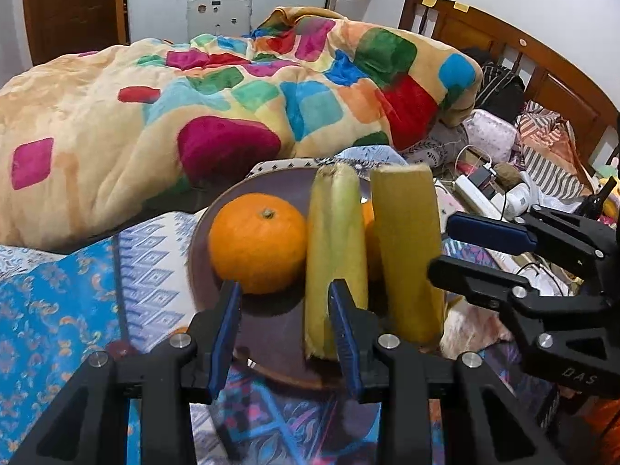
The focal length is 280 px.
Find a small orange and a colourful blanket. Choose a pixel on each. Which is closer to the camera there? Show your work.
Small orange: at (256, 233), depth ≈ 15.9 cm
Colourful blanket: at (74, 146), depth ≈ 33.2 cm
Compare the depths: 15.9 < 33.2
Answer: small orange
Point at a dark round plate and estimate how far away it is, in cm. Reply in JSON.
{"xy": [269, 344], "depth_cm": 16.0}
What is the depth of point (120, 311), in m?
0.173
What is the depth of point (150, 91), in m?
0.465
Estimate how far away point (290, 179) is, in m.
0.261
